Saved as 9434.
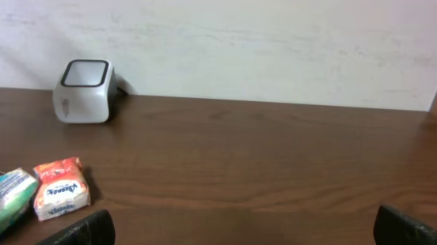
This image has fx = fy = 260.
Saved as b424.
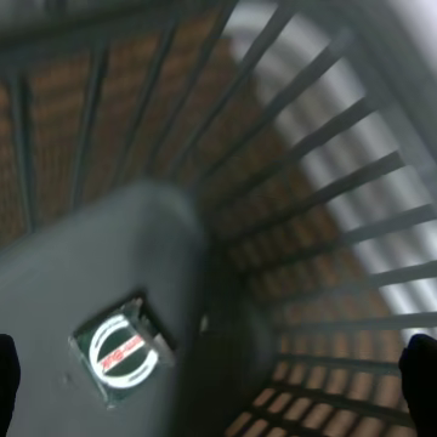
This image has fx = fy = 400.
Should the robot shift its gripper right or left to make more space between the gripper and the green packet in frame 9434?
right
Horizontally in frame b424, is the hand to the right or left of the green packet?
right
